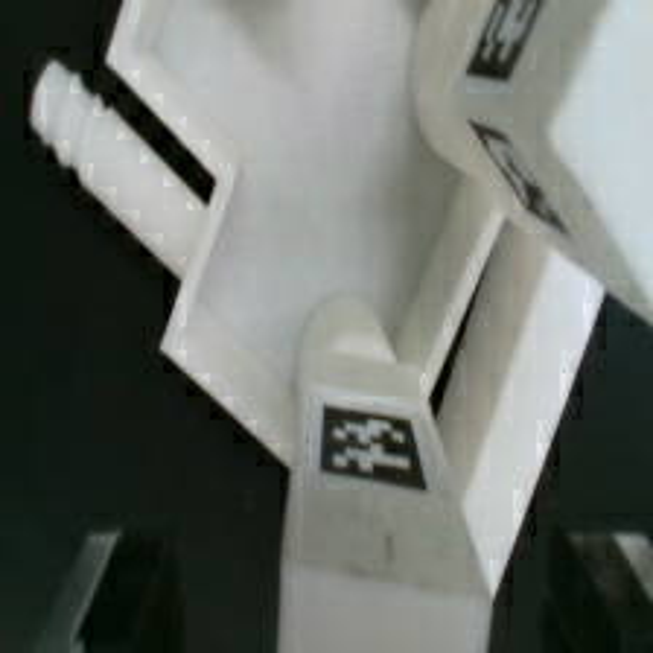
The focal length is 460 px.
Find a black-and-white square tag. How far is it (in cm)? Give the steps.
Location: (360, 444)
Endpoints: (325, 439), (417, 455)
Size in the image = √((417 - 325)² + (455 - 439)²) = 93 px
Real size ≈ 1.8 cm
Depth = focal length · real size / size in the image = 460 · 1.8 / 93 = 8.9 cm
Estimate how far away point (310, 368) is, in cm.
11.0
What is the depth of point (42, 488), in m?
0.156
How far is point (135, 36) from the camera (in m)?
0.115
